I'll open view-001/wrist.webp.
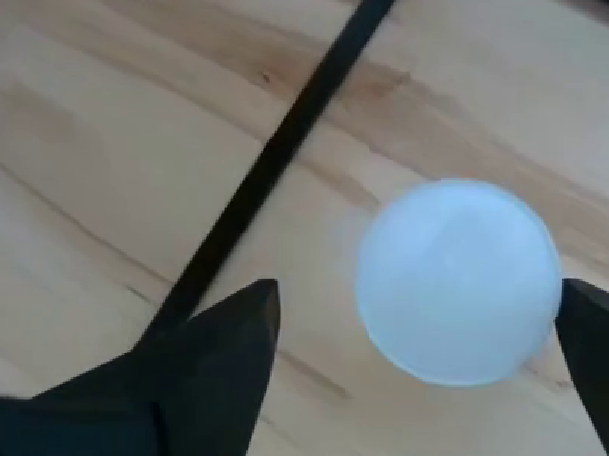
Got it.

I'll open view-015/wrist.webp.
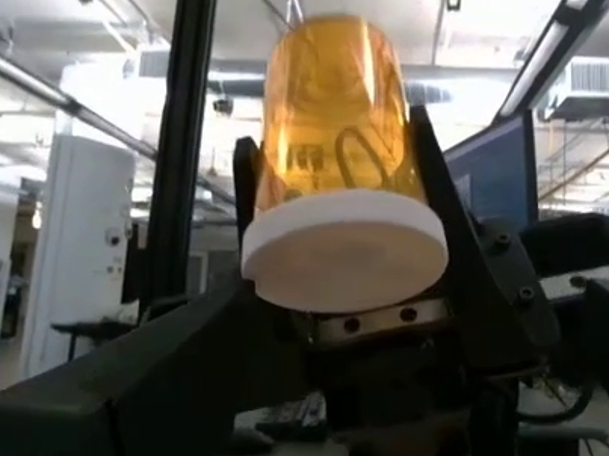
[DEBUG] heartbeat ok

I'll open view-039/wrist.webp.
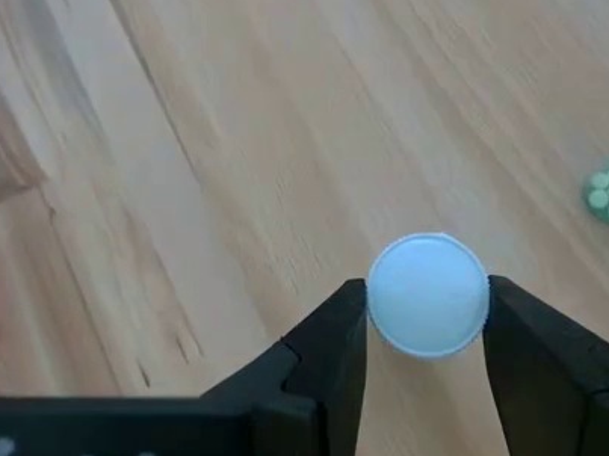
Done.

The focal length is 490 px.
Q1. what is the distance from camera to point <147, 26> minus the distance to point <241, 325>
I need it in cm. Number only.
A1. -10.8

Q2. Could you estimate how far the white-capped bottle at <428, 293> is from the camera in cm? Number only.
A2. 9.8

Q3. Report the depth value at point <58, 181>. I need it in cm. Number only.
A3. 36.6

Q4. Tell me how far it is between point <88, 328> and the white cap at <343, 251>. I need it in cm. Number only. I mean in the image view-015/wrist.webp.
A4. 435.2

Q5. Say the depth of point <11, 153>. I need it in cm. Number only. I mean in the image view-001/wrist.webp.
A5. 20.8

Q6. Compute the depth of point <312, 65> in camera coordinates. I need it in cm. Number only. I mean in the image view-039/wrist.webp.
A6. 19.7

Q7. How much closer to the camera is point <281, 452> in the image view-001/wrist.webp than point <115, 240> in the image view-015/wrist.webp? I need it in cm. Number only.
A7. 410.0

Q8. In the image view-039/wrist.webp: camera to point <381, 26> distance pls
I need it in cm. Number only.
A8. 19.8

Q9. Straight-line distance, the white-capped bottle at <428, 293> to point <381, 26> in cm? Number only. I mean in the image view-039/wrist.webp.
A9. 14.0

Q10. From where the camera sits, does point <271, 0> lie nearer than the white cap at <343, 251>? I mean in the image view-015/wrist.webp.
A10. no

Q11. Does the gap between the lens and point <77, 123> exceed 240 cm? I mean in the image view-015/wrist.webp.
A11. yes

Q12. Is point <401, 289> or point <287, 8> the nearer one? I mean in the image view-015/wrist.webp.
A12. point <401, 289>

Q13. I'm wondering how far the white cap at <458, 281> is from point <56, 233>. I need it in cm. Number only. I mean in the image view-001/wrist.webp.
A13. 15.7

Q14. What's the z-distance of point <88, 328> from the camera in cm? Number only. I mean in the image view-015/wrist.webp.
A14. 405.4

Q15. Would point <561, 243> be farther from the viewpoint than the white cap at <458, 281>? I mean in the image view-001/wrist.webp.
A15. yes

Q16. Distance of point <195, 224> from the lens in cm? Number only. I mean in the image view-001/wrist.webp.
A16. 19.1

